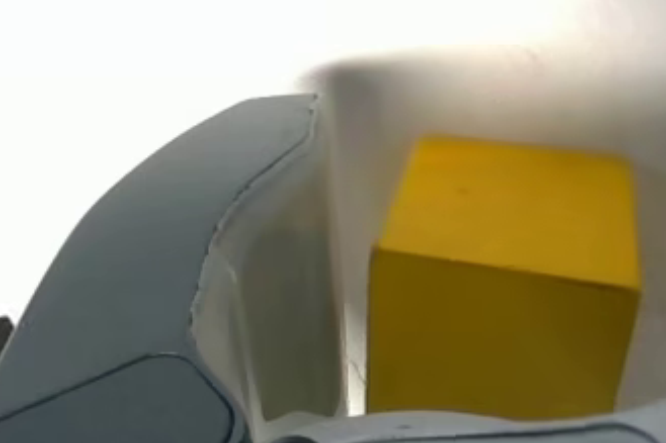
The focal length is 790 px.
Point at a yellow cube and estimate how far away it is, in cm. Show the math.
Pixel: (503, 259)
Edges: (370, 271), (639, 289)
Size in pixels = √((639 − 370)² + (289 − 271)²) = 270 px
True size ≈ 4.0 cm
Distance = focal length × true size ÷ size in pixels = 790 × 4.0 ÷ 270 = 11.7 cm
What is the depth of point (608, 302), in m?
0.12
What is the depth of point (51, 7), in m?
0.17
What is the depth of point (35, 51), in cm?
17.2
